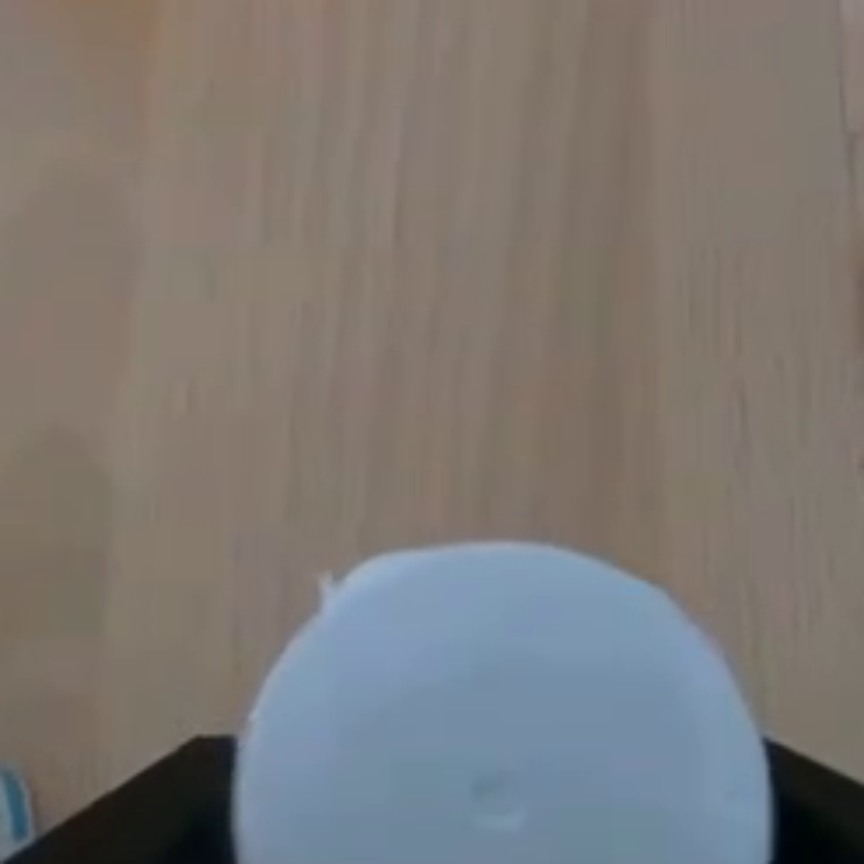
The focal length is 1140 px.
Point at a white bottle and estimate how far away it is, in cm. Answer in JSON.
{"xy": [505, 830], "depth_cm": 8.0}
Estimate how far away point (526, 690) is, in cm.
8.2
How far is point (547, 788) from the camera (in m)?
0.080
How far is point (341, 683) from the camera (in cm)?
8.3
